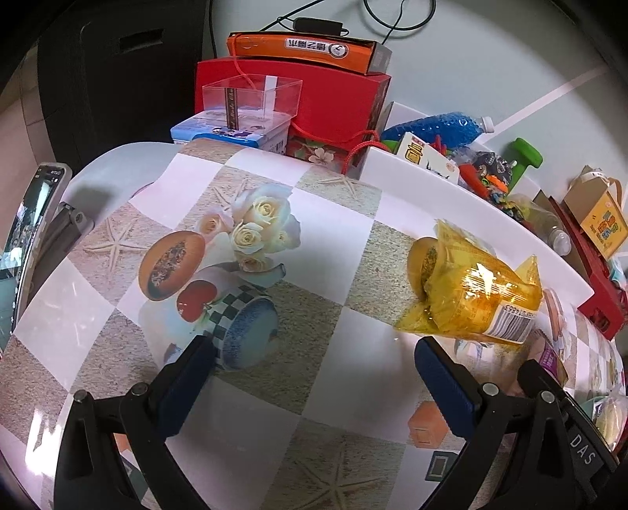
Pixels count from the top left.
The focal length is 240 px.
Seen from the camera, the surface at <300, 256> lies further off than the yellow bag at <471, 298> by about 4.4 centimeters.
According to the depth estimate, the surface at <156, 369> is 9.9 centimeters from the camera.
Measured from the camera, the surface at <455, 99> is 32.7 centimeters away.
